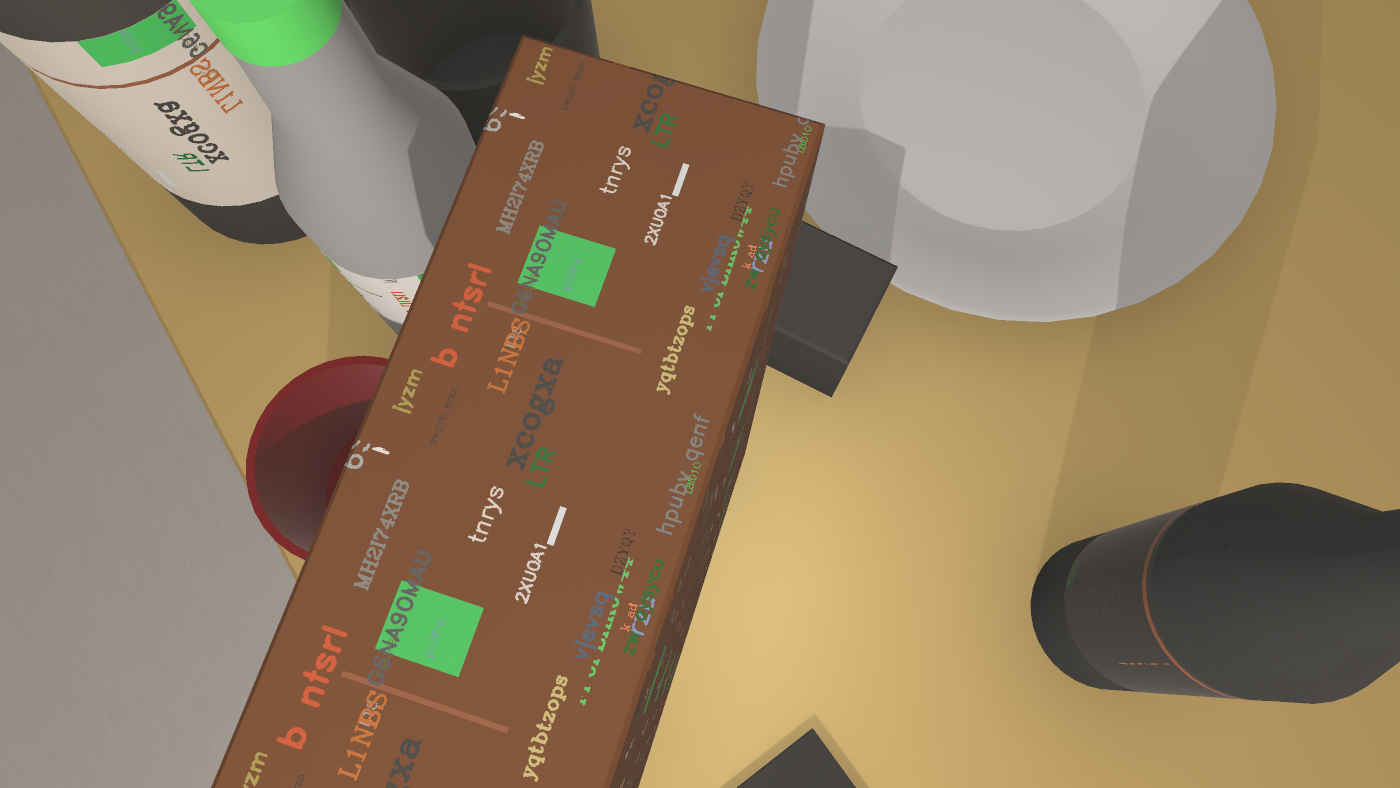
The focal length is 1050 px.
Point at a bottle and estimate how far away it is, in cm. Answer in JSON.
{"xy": [350, 141], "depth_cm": 27.8}
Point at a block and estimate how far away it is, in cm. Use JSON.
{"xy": [826, 308], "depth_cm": 39.9}
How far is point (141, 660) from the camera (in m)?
1.157
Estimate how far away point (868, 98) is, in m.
0.474
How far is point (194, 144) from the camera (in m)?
0.374
